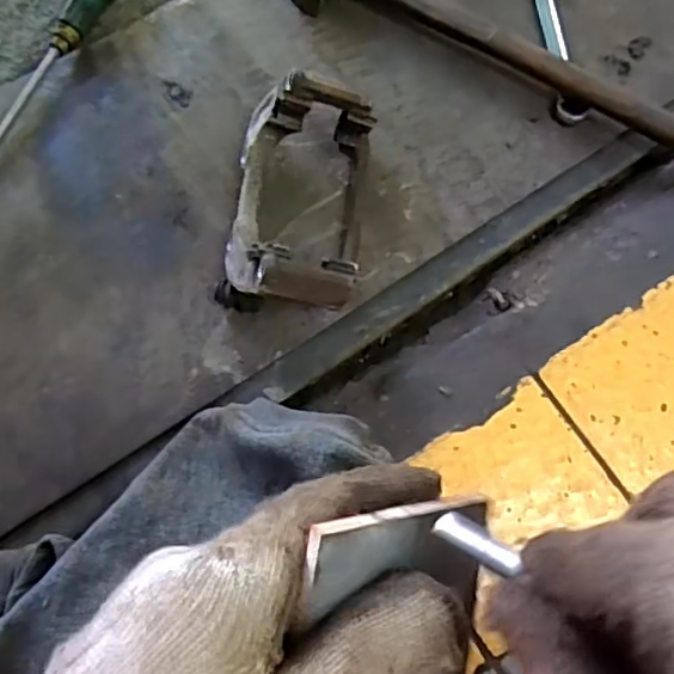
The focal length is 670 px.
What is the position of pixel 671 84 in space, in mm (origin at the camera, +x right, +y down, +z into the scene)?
(313, -237, 631)

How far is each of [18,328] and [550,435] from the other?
0.436 m

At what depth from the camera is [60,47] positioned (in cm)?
62.1

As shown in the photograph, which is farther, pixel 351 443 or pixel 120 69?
pixel 120 69

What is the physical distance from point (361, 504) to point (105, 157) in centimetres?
49.3

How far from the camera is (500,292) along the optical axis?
1.916ft

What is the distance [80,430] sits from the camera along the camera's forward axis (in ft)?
1.754

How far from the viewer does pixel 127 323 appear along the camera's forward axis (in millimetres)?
560

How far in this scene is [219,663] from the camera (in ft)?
0.544

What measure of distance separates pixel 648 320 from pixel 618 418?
8.7cm

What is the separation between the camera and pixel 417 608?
0.632ft

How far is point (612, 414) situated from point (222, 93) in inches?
17.39

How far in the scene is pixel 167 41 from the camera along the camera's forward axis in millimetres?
639

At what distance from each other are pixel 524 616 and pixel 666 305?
17.76 inches

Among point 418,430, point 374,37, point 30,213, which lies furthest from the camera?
point 374,37

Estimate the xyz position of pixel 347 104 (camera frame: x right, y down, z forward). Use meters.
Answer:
(0.008, -0.191, 0.554)

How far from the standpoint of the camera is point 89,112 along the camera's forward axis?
613 mm

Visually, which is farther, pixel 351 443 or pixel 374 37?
pixel 374 37

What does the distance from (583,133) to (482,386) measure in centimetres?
26.5

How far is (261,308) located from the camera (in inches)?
22.35

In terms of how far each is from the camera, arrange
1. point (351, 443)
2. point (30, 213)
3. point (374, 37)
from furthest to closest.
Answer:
1. point (374, 37)
2. point (30, 213)
3. point (351, 443)

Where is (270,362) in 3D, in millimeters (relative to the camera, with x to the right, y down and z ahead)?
(-55, 21, 560)
